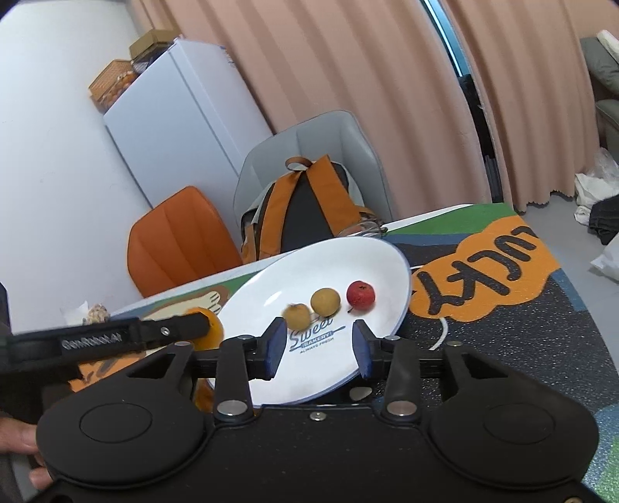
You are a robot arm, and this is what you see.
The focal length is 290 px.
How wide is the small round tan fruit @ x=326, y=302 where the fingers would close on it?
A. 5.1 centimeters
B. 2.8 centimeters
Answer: B
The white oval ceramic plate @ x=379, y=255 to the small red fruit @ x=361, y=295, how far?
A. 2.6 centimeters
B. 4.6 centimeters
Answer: B
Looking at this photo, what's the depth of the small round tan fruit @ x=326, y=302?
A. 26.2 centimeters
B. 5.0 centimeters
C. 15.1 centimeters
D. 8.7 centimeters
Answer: A
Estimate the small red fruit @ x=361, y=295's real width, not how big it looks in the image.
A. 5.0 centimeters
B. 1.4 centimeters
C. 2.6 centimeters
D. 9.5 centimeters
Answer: C
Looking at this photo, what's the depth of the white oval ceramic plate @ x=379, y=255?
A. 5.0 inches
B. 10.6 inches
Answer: B
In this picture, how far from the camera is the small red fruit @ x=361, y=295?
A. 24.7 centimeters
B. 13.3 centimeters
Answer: A
